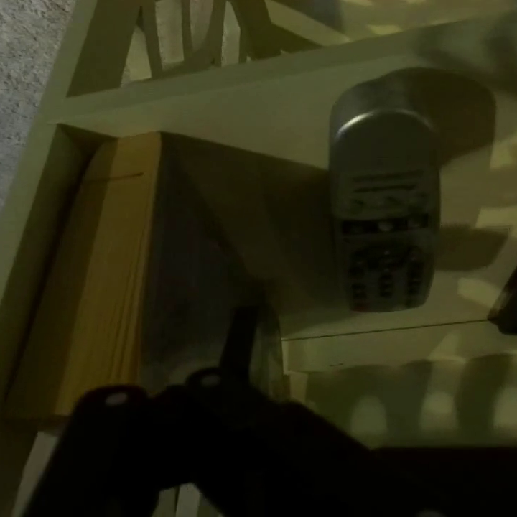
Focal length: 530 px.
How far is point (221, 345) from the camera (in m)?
0.24
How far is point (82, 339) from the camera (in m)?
0.16
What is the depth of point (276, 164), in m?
0.22
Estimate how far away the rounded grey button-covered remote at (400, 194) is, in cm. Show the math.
Actual span ≈ 4.1 cm
Edges: (330, 194), (439, 194)
Apparent span = 439 - 330 = 109 px
Depth = focal length × actual span / apparent span = 530 × 4.1 / 109 = 19.9 cm
